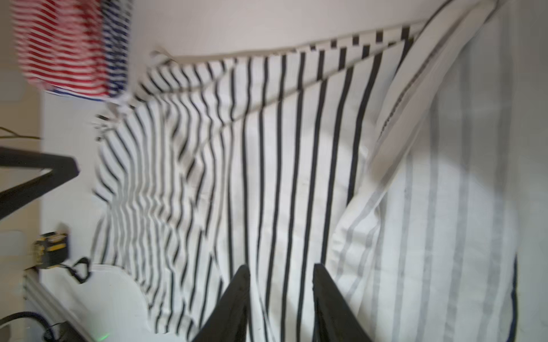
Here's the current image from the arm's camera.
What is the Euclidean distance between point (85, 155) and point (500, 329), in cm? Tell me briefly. Close to 58.1 cm.
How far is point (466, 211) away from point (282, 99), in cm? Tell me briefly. About 17.7 cm, straight-line.
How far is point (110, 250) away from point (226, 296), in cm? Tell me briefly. About 40.4 cm.
